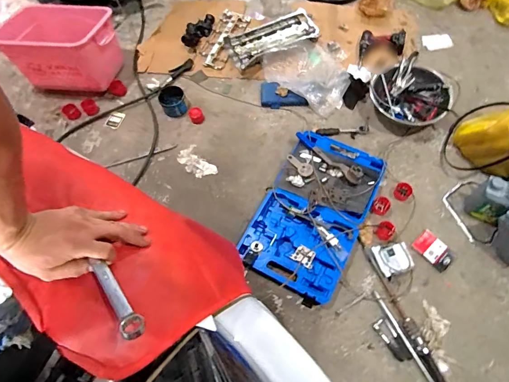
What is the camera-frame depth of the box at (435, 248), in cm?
124.4
